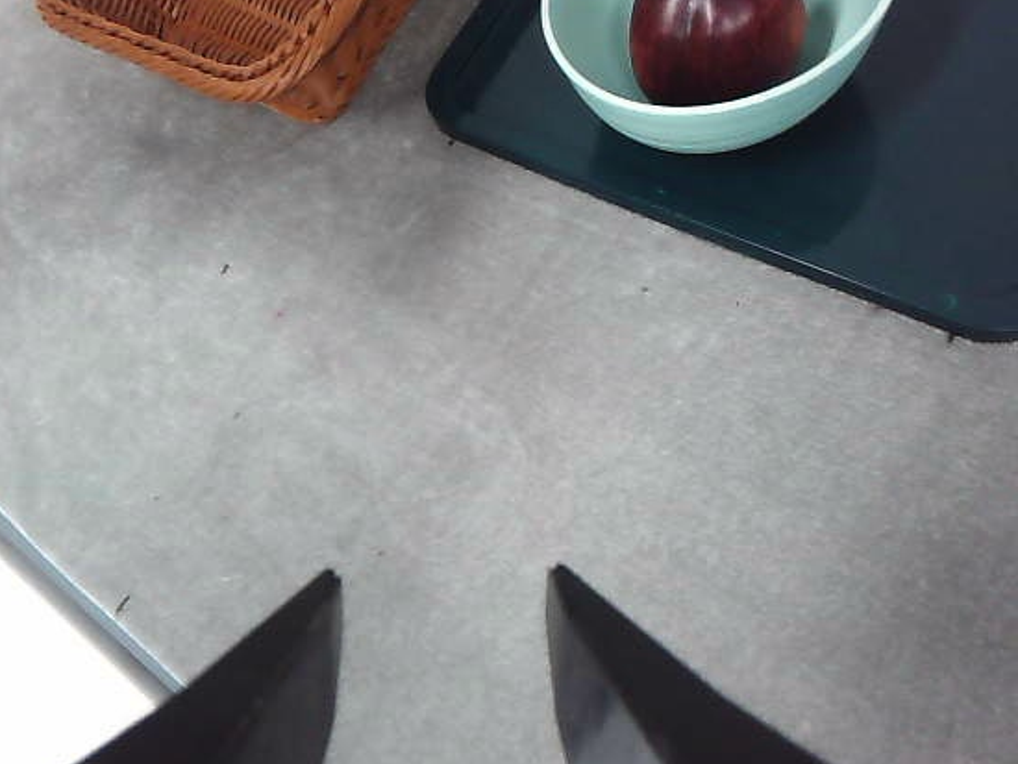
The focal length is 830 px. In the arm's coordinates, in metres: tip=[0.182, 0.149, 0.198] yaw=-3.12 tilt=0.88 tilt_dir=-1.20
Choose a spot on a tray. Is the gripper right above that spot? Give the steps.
Tray: pixel (872, 213)
Going straight down, the gripper lands at: (644, 703)
Gap right in the picture ≈ 0.097 m
Gap up in the picture ≈ 0.162 m
Picture right, in the arm's axes = (cos(yaw), sin(yaw)) = (cos(-3.12), sin(-3.12)) = (-1.000, -0.022)
Picture up, in the arm's axes = (-sin(yaw), cos(yaw)) = (0.022, -1.000)
Move = gap right × picture right + gap up × picture up = 0.097 × (-1.000, -0.022) + 0.162 × (0.022, -1.000) = (-0.093, -0.164) m
Goal = tip + move = (0.182, 0.149) + (-0.093, -0.164) = (0.089, -0.015) m
Length of the move = √((-0.093)² + (-0.164)²) = 0.189 m
Lined up (within 0.02 m)? 0.189 ≥ 0.02, so no
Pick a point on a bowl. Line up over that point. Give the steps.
Bowl: pixel (704, 123)
Going straight down, the gripper lands at: (644, 703)
Gap right in the picture ≈ 0.046 m
Gap up in the picture ≈ 0.176 m
Picture right, in the arm's axes = (cos(yaw), sin(yaw)) = (cos(-3.12), sin(-3.12)) = (-1.000, -0.022)
Picture up, in the arm's axes = (-sin(yaw), cos(yaw)) = (0.022, -1.000)
Move = gap right × picture right + gap up × picture up = 0.046 × (-1.000, -0.022) + 0.176 × (0.022, -1.000) = (-0.042, -0.177) m
Goal = tip + move = (0.182, 0.149) + (-0.042, -0.177) = (0.140, -0.028) m
Length of the move = √((-0.042)² + (-0.177)²) = 0.182 m
Lined up before moving (within 0.02 m)? 0.182 ≥ 0.02, so no
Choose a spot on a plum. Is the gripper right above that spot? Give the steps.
Plum: pixel (719, 23)
Going straight down, the gripper lands at: (644, 703)
Gap right in the picture ≈ 0.056 m
Gap up in the picture ≈ 0.214 m
Picture right, in the arm's axes = (cos(yaw), sin(yaw)) = (cos(-3.12), sin(-3.12)) = (-1.000, -0.022)
Picture up, in the arm's axes = (-sin(yaw), cos(yaw)) = (0.022, -1.000)
Move = gap right × picture right + gap up × picture up = 0.056 × (-1.000, -0.022) + 0.214 × (0.022, -1.000) = (-0.051, -0.215) m
Goal = tip + move = (0.182, 0.149) + (-0.051, -0.215) = (0.131, -0.066) m
Length of the move = √((-0.051)² + (-0.215)²) = 0.221 m
Lined up (within 0.02 m)? 0.221 ≥ 0.02, so no
